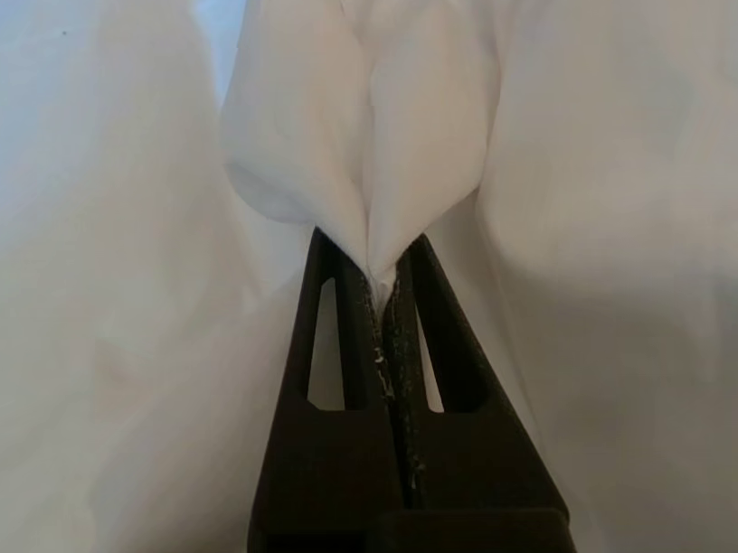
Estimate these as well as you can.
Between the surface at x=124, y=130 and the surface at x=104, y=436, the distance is 12.9 cm.
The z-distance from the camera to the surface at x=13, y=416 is 21.9 cm.
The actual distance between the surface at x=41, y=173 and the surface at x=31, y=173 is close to 0.5 cm.
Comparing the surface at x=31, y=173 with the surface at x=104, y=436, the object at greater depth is the surface at x=31, y=173.
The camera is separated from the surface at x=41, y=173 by 24.8 cm.
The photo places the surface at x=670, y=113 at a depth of 21.9 cm.
